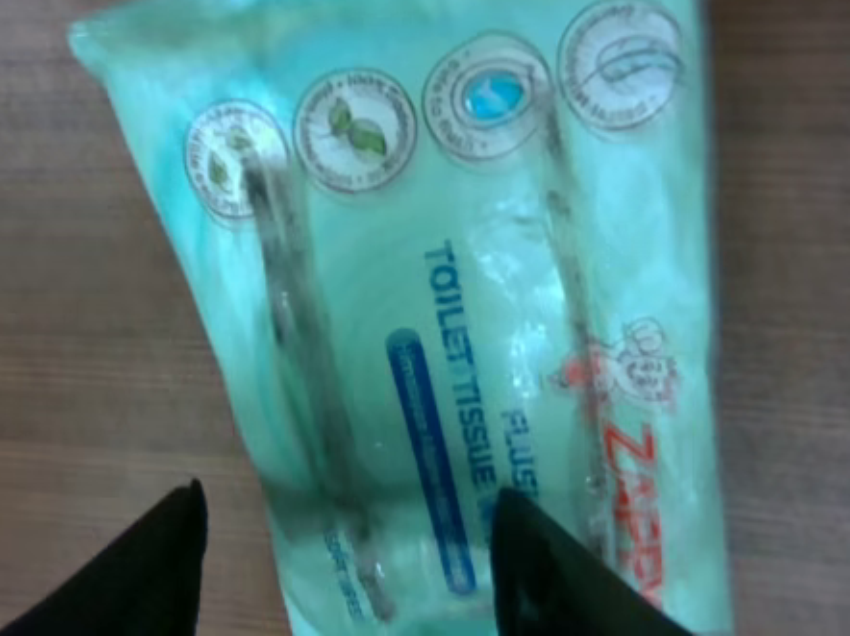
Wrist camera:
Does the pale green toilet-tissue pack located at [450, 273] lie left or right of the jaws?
The answer is right.
